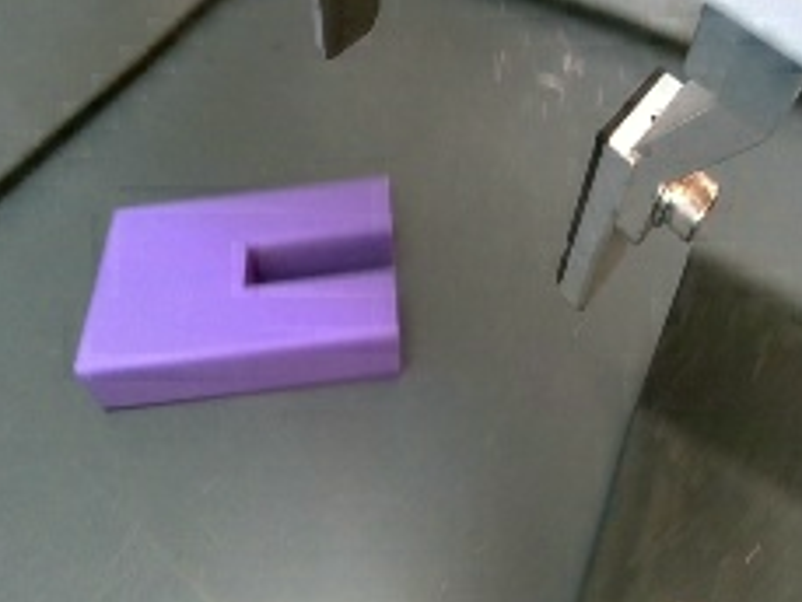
1. For this image, determine the depth of the block. Measure in m.
0.178 m
2. Quick question, how long is the block? Measure in m.
0.100 m
